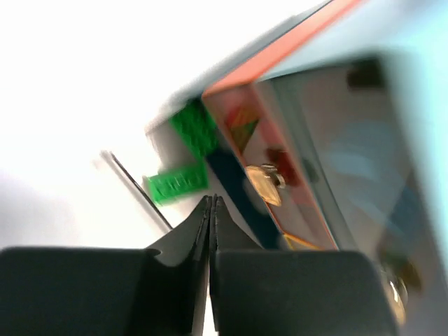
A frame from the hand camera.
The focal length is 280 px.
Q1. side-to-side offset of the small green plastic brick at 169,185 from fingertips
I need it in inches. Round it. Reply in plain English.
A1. From here, 2 in to the left.

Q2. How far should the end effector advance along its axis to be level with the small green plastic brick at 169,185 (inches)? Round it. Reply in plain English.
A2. Looks like 3 in.

